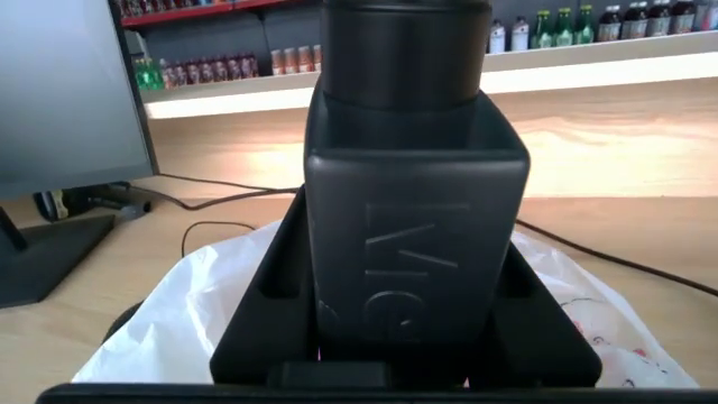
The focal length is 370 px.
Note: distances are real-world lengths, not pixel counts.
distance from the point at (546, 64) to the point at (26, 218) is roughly 73.2 cm
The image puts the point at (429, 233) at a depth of 6.2 cm.
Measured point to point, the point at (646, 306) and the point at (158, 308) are 34.7 cm apart.
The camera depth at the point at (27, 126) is 40.3 cm.
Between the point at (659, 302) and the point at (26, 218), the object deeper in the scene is the point at (26, 218).
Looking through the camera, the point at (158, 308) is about 14.5 cm away.
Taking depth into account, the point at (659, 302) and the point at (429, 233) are 33.7 cm apart.
